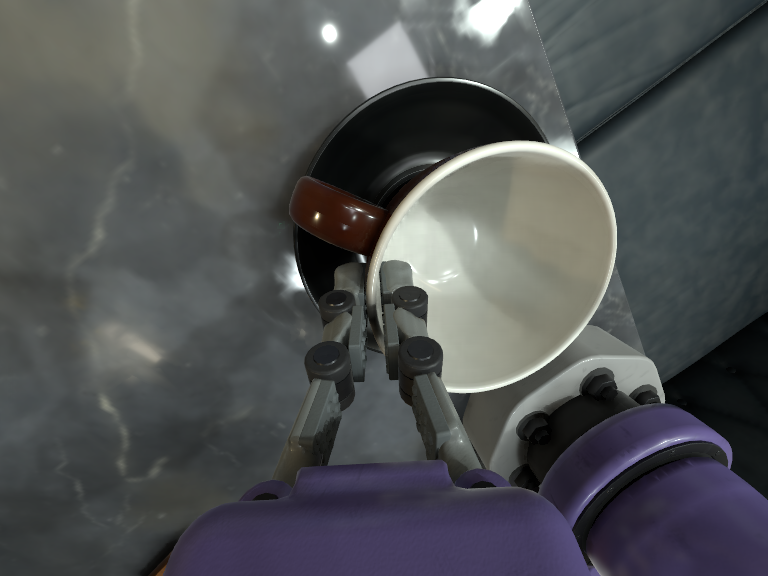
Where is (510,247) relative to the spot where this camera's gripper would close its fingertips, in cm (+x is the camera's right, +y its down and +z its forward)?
(7.3, -2.6, 5.0)

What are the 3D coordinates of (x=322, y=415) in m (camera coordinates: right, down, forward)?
(-0.015, 0.031, 0.080)

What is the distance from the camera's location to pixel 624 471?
0.577ft

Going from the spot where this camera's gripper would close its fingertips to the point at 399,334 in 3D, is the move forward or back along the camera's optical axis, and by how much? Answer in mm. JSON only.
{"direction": "back", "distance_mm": 26}

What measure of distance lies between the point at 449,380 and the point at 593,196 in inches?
3.73

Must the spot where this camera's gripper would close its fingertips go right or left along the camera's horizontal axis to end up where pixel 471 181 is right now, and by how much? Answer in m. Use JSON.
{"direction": "right", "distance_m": 0.046}

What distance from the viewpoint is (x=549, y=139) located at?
199mm

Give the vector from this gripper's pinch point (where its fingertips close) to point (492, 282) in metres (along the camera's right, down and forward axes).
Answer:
(0.065, -0.007, 0.057)

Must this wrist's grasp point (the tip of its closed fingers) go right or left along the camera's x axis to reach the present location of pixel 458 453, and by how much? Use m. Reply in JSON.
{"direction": "right", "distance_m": 0.021}

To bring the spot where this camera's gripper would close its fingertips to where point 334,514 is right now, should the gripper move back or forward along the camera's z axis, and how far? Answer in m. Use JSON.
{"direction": "back", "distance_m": 0.079}

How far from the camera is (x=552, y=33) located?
0.463 m

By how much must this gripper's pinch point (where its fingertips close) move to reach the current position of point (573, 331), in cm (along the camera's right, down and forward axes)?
(9.0, 1.6, 1.9)

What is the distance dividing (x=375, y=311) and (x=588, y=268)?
0.099m

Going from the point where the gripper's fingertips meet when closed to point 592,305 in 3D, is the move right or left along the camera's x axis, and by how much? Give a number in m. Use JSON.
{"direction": "right", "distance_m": 0.095}

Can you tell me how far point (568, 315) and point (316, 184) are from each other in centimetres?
12.6

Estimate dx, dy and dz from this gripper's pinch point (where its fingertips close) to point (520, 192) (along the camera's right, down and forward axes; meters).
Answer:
(0.068, -0.049, 0.026)

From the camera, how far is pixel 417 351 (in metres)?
0.093

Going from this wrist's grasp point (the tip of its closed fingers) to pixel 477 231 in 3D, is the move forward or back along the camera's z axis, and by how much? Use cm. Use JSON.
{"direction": "forward", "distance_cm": 5.5}

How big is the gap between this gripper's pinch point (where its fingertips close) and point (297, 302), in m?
0.088

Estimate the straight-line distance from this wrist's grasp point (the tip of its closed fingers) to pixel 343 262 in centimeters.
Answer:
6.4
